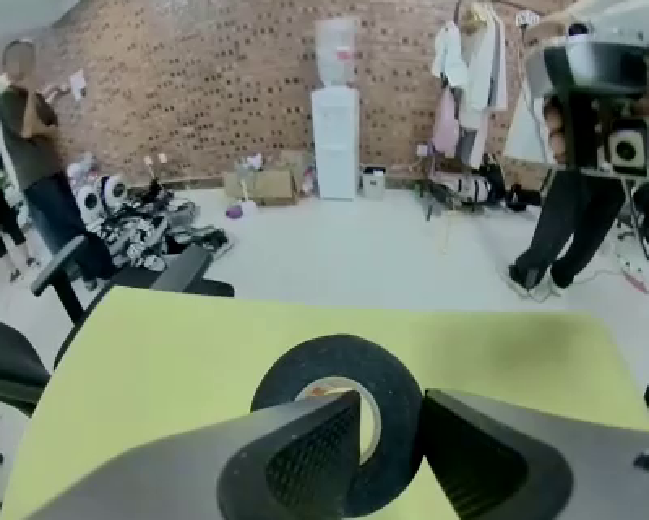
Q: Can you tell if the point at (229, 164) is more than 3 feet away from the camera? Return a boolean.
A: true
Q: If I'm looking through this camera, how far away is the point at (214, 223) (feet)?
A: I'd say 7.1 feet.
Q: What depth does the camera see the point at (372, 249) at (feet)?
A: It's roughly 5.4 feet from the lens.
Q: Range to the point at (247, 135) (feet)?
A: The point at (247, 135) sits about 7.6 feet away.
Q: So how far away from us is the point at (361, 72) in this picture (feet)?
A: 5.7 feet from the camera.
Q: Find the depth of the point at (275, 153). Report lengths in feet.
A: It's about 7.8 feet away.
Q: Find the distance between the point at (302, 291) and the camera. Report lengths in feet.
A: 4.8 feet.
